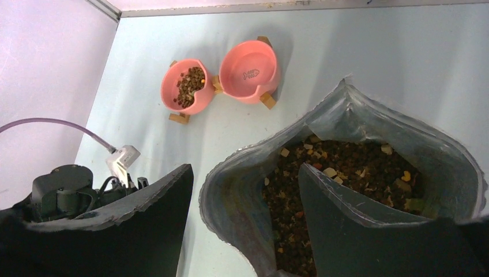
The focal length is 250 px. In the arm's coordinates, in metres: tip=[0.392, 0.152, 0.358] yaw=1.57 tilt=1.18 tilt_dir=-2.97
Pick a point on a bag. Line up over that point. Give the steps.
Bag: at (350, 118)
Where the gripper would land: (318, 194)
Gap right in the picture ≈ 0.063 m
Gap up in the picture ≈ 0.056 m
Picture right, in the arm's axes = (cos(yaw), sin(yaw)) = (cos(1.57), sin(1.57)) = (0.001, 1.000)
Picture up, in the arm's axes = (-sin(yaw), cos(yaw)) = (-1.000, 0.001)
Move = gap right * picture right + gap up * picture up = 0.063 * (0.001, 1.000) + 0.056 * (-1.000, 0.001) = (-0.056, 0.063) m
New position = tip + move = (0.392, 0.152) + (-0.056, 0.063) = (0.336, 0.215) m
Length of the move = sqrt((-0.056)^2 + 0.063^2) = 0.084 m
Lined up already (within 0.02 m)? 0.084 >= 0.02, so no
